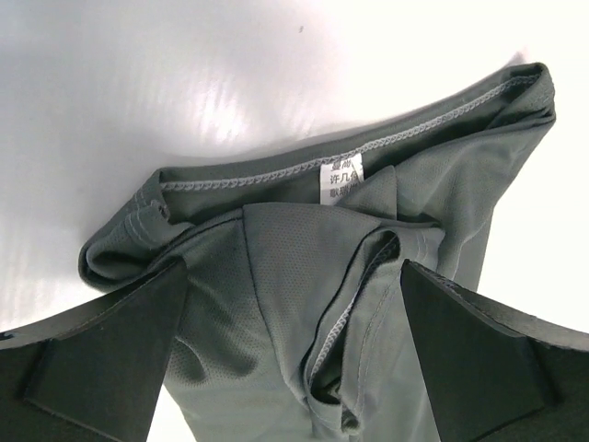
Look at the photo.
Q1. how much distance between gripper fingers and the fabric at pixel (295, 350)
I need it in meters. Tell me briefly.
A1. The gap from the gripper tips to the fabric at pixel (295, 350) is around 0.035 meters.

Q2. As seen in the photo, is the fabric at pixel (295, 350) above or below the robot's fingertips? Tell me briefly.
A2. The fabric at pixel (295, 350) appears below the robot's fingertips in the photo.

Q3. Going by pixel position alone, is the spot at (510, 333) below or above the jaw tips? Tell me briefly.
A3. The spot at (510, 333) appears below the jaw tips in the image.

